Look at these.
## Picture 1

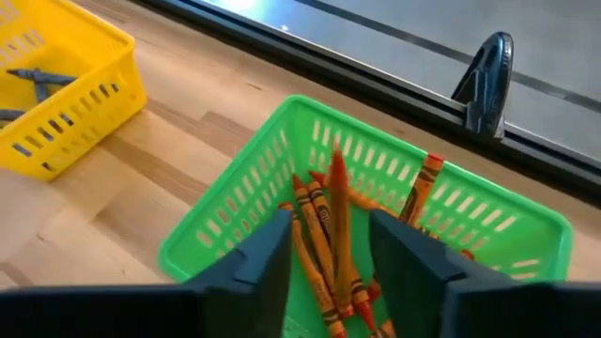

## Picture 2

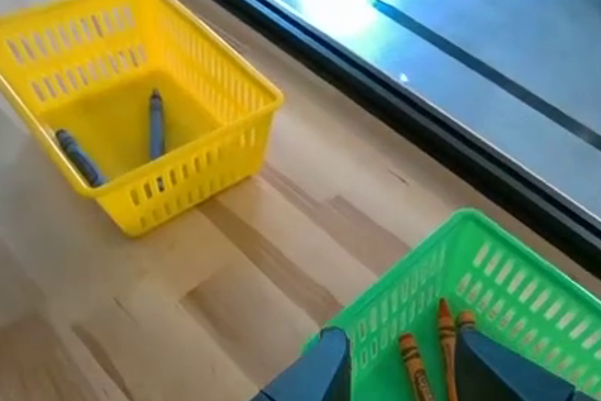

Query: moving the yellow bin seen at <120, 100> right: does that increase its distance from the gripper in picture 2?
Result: no
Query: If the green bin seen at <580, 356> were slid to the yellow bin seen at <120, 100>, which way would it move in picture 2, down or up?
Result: up
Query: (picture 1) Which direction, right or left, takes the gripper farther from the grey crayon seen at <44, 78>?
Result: right
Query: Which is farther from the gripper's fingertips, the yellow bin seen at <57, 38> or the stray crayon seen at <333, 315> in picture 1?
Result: the yellow bin
